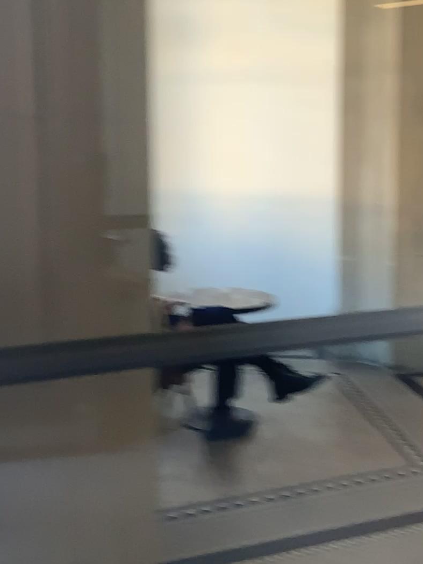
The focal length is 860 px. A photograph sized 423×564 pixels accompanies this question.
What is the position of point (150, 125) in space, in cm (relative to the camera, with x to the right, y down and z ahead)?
(-18, -47, 253)

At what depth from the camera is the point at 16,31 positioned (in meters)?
1.98

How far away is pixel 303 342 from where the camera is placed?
220cm

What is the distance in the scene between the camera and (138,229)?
2.54 meters

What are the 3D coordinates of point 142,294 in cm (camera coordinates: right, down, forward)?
(-21, 4, 259)

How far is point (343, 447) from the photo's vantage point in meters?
4.55

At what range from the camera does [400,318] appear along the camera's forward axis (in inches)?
91.0

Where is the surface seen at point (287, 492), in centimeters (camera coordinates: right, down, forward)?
(35, 96, 401)

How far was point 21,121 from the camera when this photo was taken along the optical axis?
2.02 m

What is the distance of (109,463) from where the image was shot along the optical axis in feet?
8.27

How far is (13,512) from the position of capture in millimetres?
2168

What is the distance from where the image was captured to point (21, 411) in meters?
2.16
